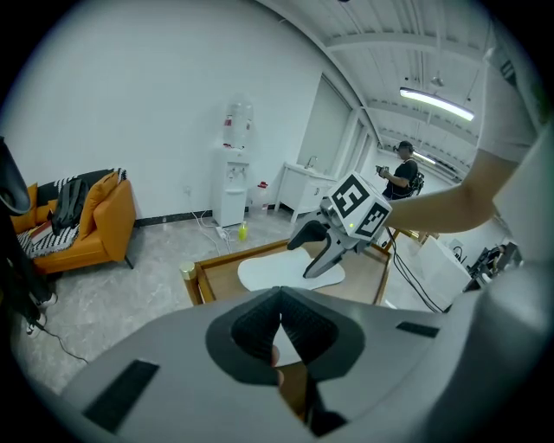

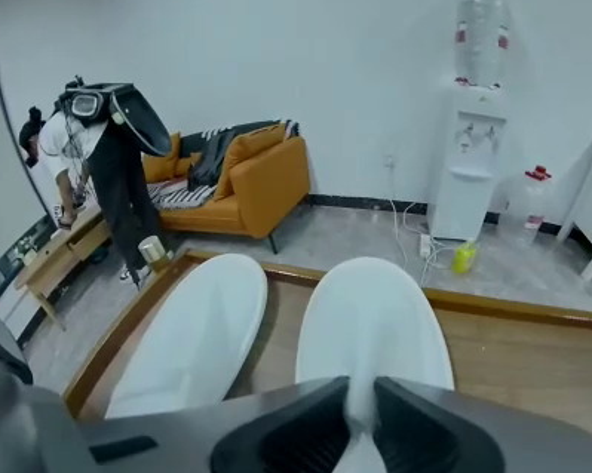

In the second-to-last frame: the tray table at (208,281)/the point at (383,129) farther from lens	point at (383,129)
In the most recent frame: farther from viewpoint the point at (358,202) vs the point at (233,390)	point at (358,202)
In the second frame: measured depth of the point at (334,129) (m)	1.41
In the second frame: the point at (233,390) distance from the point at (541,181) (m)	1.53
